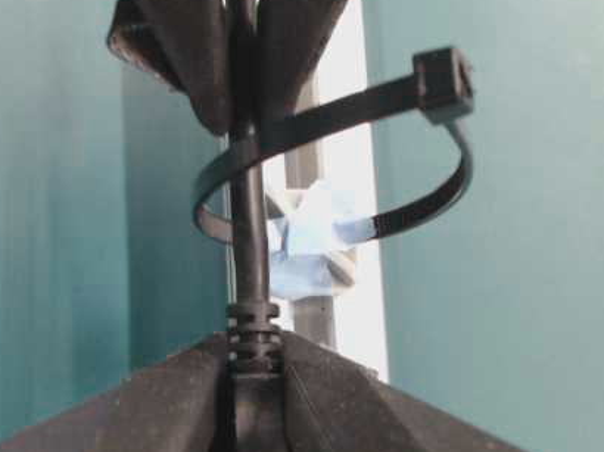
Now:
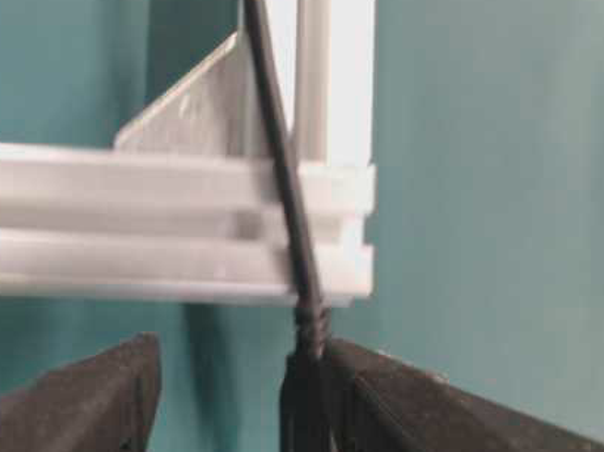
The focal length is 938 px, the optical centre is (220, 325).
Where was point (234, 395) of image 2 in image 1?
out of view
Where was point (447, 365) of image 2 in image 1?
out of view
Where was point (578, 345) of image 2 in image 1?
out of view
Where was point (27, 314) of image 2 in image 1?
out of view
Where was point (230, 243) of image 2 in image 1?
out of view
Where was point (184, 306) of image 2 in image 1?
out of view
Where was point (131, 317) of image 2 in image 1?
out of view
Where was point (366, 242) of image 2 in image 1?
out of view
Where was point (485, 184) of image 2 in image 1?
out of view
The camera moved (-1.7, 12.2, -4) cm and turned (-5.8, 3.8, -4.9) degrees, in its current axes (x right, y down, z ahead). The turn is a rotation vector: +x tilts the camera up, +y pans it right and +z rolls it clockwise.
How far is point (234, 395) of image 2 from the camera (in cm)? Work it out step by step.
Same point in image 1: out of view, so can't triangulate
Estimated depth ~ 24.0 cm
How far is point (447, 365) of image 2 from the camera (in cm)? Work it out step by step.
Same point in image 1: out of view, so can't triangulate
Estimated depth ~ 24.7 cm
